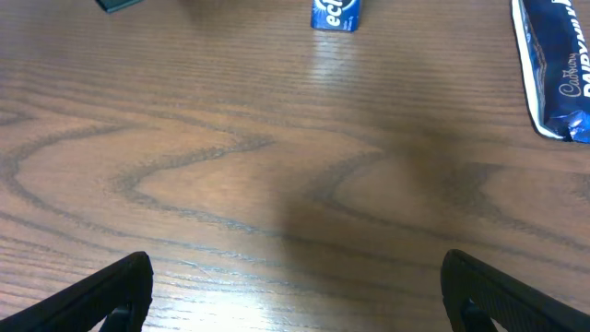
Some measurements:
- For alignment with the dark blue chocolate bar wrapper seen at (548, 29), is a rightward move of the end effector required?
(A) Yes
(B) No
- A
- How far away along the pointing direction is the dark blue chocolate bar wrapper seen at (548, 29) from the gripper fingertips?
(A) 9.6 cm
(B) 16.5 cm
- B
